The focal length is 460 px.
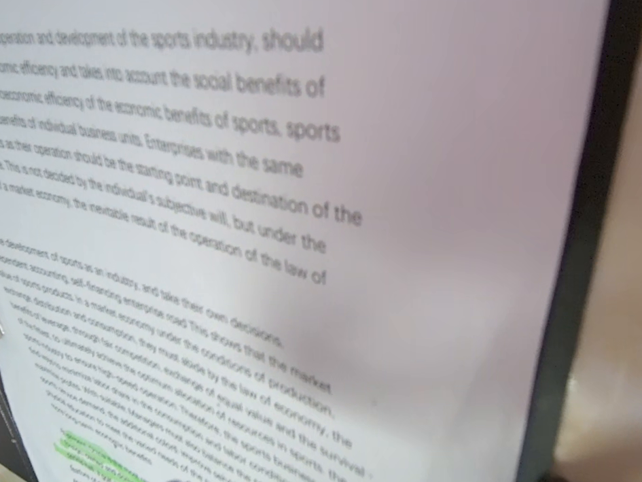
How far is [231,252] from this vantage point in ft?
0.315

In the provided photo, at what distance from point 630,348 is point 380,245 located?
0.040 m

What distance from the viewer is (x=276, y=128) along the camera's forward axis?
78 mm

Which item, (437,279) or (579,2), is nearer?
(579,2)

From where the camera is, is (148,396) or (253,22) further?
(148,396)

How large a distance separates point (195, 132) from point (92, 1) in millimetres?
28

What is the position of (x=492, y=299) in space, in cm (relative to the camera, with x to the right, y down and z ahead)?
(2.7, 0.9, 6.9)

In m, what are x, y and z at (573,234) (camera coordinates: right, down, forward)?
(0.035, -0.001, 0.060)

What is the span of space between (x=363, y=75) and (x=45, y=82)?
0.076m

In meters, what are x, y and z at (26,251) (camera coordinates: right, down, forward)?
(-0.086, 0.003, 0.143)

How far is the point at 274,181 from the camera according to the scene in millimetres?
83

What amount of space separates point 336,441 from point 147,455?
0.091 meters

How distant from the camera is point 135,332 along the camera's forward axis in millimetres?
130

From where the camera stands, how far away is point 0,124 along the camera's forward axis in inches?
4.77

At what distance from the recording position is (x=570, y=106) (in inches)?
2.14

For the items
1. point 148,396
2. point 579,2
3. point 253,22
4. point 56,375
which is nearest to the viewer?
point 579,2

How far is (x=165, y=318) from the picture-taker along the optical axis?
0.391 feet

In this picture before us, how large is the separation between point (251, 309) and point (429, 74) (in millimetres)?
60

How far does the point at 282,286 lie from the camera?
0.303 ft

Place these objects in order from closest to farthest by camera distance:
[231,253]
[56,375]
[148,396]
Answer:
[231,253], [148,396], [56,375]

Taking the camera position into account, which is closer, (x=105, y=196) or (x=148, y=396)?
(x=105, y=196)

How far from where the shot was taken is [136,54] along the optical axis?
87 millimetres

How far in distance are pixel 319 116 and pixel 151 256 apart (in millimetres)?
59
